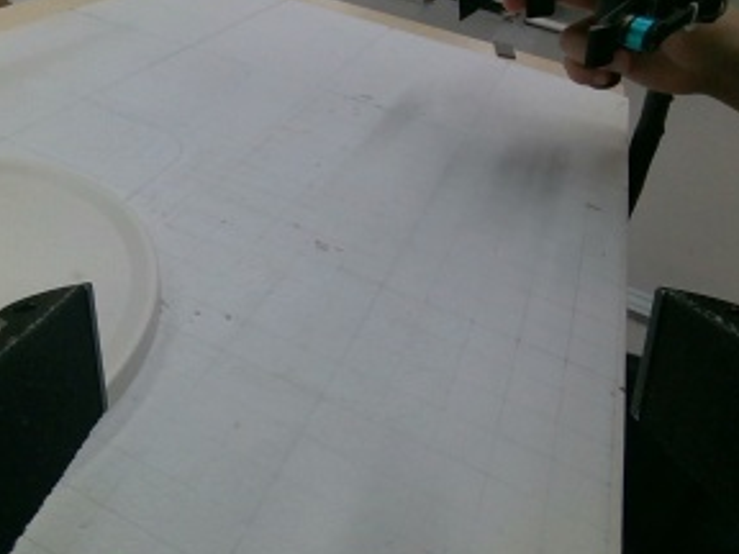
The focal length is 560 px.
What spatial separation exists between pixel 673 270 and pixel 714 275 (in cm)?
11.3

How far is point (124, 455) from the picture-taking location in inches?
7.57

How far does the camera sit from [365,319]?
27.0 cm

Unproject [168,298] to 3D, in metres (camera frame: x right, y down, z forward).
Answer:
(-0.094, 0.010, 0.252)

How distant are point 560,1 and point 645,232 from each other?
4.532ft

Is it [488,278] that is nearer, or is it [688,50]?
[488,278]

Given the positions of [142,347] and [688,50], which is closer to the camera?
[142,347]

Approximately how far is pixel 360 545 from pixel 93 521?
0.292 feet

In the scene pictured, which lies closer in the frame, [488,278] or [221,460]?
[221,460]

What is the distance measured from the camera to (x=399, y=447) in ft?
0.72

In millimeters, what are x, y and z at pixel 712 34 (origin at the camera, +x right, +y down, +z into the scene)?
(222, -159, 386)

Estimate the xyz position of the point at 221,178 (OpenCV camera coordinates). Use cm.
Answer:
(-9.1, -6.1, 33.4)

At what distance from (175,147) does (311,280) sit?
14.5 centimetres

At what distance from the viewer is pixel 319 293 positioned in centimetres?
27.7

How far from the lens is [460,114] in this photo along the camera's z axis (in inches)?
18.39

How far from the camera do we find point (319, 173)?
36.1cm

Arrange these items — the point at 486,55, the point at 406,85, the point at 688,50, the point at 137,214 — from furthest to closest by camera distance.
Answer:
the point at 486,55 → the point at 406,85 → the point at 688,50 → the point at 137,214

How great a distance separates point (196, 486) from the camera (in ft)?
0.62

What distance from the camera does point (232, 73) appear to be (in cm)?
44.8

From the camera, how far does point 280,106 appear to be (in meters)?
0.42

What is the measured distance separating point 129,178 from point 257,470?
20.0 cm

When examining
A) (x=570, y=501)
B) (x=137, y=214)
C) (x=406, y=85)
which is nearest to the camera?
(x=570, y=501)

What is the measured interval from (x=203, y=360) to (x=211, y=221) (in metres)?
0.10
